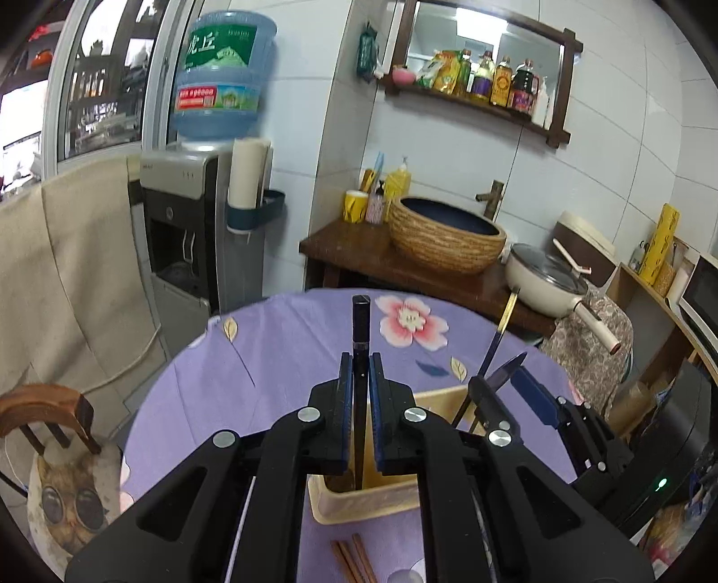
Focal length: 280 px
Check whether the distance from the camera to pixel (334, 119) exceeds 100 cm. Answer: No.
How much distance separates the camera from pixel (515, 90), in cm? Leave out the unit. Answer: 65.2
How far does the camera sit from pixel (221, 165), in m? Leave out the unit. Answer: 0.551
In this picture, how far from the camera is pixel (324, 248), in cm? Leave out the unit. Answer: 77.1
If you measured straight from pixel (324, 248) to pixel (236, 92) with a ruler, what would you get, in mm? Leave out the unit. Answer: 506
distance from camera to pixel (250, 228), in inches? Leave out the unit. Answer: 25.6
